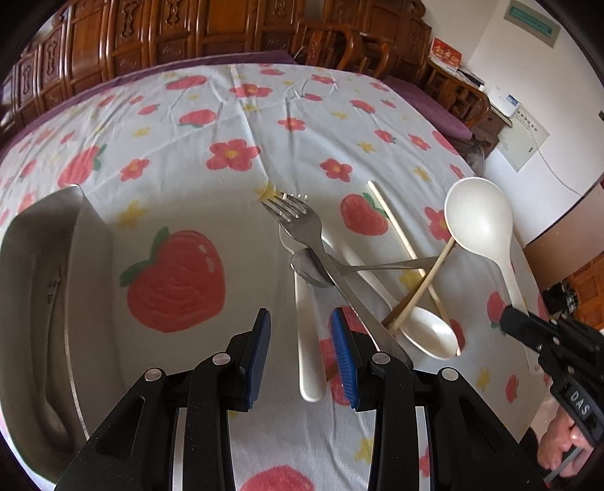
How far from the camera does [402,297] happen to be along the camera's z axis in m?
0.175

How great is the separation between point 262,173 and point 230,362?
0.177 m

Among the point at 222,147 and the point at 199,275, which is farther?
the point at 222,147

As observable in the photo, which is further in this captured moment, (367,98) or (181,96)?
(367,98)

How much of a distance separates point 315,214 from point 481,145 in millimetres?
1687

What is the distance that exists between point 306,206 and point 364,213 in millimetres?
69

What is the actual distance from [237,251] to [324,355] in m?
0.096

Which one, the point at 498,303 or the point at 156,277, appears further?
the point at 498,303

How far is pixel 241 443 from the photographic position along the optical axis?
0.346 ft

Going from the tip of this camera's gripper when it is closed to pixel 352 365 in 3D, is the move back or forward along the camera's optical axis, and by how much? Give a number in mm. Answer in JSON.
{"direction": "back", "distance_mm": 54}

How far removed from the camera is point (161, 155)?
0.197m

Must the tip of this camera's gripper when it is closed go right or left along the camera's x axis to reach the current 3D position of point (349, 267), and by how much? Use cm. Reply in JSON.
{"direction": "right", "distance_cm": 3.6}

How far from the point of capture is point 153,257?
14.9 cm

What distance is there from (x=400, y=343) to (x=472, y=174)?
1.227 feet

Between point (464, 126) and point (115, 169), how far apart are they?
1251 mm

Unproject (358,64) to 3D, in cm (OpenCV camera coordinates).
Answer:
(20.3, -68.7, 60.0)

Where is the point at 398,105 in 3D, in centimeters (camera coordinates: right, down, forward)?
(21.2, -33.3, 39.9)

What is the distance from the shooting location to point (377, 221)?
209 mm

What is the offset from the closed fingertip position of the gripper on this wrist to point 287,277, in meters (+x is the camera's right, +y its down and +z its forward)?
(-0.010, -0.021, 0.034)

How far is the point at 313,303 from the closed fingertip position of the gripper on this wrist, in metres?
0.030

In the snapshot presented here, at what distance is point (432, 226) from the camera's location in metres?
0.225

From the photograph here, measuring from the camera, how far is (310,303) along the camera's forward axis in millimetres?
157

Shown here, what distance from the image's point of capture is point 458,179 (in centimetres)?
29.9

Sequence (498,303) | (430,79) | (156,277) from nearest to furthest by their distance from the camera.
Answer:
(156,277)
(498,303)
(430,79)

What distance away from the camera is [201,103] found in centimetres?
25.8

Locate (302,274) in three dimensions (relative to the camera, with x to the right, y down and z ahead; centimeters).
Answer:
(0.1, 1.1, 15.1)

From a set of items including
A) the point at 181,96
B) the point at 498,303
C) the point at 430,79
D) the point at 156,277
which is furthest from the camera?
the point at 430,79
